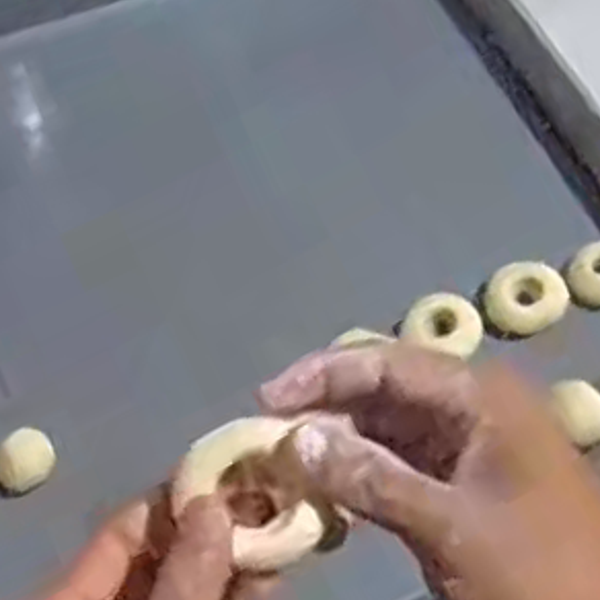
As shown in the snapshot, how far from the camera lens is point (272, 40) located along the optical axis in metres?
0.78

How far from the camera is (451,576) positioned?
1.213 feet

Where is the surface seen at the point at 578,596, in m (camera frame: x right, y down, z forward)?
(0.085, 0.090, 0.370)

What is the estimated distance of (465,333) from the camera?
645 mm

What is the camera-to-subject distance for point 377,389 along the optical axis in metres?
0.40

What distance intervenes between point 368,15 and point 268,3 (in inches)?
2.81

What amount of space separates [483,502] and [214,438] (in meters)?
0.09

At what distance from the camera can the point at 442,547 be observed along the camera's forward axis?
1.217 ft

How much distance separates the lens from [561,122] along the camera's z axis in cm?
69.8

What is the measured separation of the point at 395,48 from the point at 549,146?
123mm

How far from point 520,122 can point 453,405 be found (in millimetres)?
361

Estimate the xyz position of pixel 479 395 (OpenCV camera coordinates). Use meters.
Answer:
(0.059, 0.031, 0.391)

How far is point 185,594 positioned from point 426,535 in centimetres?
7.6

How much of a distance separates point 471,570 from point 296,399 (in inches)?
3.15

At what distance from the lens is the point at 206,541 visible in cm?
37.1

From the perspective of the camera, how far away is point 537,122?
0.71 metres

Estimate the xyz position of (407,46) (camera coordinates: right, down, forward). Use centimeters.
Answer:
(7.0, -16.5, 74.8)

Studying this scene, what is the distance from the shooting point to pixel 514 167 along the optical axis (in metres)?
0.72
